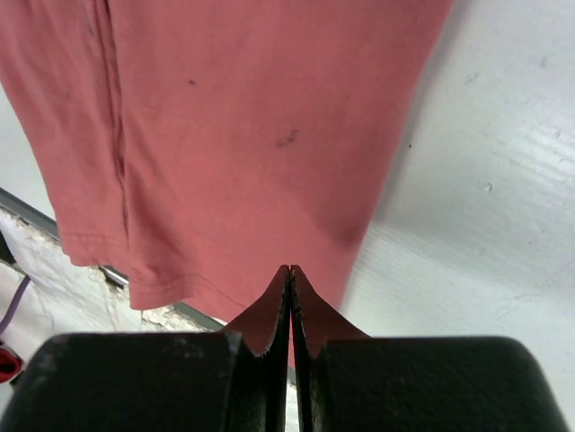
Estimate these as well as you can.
Question: Check which of the spot at (424, 45) and the spot at (558, 312) is farther from the camera.
Answer: The spot at (558, 312)

Question: Depth to the spot at (447, 160), please. No need to be exact. Spell it out.
Answer: Five inches

Question: Given the spot at (383, 304) and the spot at (392, 97), return the one farther from the camera.
Answer: The spot at (383, 304)

Question: In three-dimensional space, how far apart are the spot at (558, 312) and the spot at (447, 160)? No need to be exact. Spell it out.
Answer: Three inches

